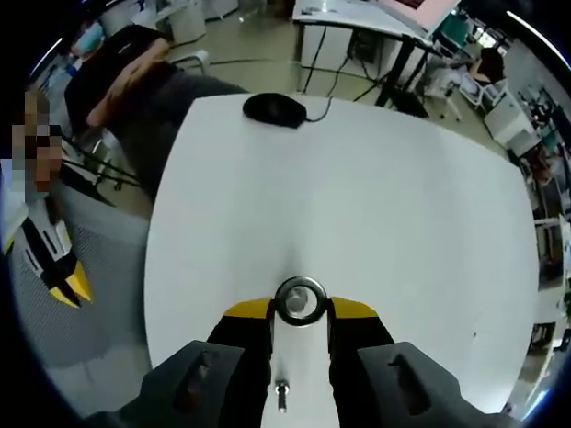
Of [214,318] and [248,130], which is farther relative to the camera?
[248,130]

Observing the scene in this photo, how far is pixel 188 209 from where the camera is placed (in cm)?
25.9

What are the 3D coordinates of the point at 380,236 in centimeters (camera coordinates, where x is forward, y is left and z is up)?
(25.1, -13.3, -3.2)

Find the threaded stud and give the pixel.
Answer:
(281, 395)

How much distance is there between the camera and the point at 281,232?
0.251m

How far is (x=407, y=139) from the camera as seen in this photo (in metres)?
0.308

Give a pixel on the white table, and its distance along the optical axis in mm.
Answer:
[374,214], 261 mm

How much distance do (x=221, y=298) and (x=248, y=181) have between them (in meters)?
0.165

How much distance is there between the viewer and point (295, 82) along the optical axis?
56.50 inches

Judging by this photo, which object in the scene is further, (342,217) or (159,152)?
(159,152)

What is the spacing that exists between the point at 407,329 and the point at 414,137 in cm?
35.6

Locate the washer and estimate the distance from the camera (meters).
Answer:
[299, 300], 0.181 meters

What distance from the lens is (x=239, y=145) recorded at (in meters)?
0.292

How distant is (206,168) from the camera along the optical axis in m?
0.280

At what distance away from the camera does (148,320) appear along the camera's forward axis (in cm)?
20.7

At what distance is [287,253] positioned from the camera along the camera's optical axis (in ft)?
0.798

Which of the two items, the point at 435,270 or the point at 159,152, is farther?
the point at 159,152

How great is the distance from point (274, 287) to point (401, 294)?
18.0 centimetres

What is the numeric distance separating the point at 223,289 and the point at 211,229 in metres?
0.083

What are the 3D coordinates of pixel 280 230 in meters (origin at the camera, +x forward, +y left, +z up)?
(0.252, 0.006, -0.022)
